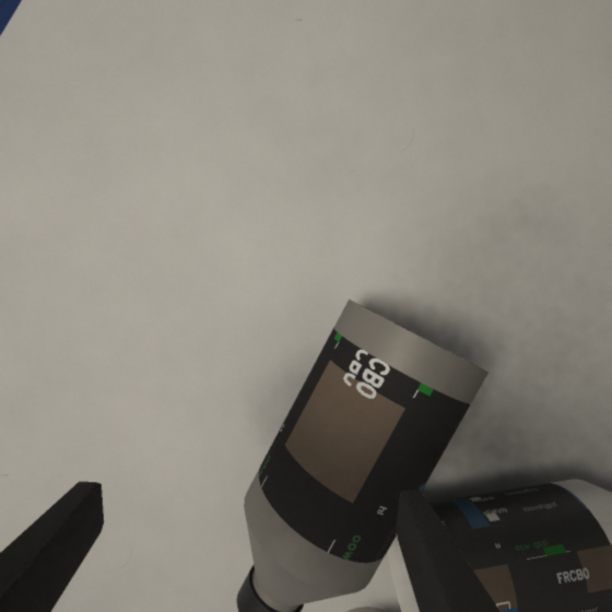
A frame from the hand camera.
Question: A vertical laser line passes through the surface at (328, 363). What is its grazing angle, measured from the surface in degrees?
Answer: 15°

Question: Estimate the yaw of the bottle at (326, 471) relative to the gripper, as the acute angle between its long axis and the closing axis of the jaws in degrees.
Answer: 65°

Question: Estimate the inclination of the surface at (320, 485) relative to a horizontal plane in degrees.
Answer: 31°

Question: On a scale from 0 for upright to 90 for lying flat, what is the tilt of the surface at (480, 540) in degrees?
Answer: 29°

